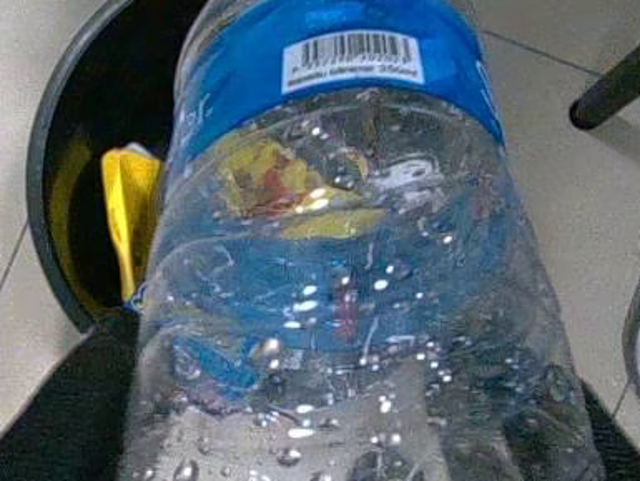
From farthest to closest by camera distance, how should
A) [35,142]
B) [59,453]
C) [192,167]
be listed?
[35,142]
[192,167]
[59,453]

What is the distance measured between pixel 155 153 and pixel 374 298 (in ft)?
1.38

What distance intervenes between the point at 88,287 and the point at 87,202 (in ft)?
0.20

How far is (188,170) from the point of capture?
9.1 centimetres

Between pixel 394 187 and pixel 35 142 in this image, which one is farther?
pixel 35 142

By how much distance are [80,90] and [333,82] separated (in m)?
0.34

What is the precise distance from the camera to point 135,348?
78 mm

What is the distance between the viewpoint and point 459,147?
87 millimetres

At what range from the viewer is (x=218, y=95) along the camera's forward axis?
9.4cm

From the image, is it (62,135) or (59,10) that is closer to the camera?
(62,135)

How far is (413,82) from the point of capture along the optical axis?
0.288 ft

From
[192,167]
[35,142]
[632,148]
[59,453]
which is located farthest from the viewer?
[632,148]

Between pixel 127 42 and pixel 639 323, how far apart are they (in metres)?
0.48

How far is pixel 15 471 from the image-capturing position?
5.9 cm

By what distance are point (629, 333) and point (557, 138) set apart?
0.595 ft

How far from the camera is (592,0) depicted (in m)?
0.63

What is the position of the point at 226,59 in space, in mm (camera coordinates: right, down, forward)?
(-14, -26, 97)

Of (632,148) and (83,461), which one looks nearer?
(83,461)

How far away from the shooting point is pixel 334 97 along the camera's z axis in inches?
3.33

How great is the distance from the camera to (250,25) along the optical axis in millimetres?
98

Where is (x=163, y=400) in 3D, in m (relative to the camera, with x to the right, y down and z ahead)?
(-0.016, 0.016, 0.067)

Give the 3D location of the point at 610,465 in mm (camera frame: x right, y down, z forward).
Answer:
(30, 23, 70)
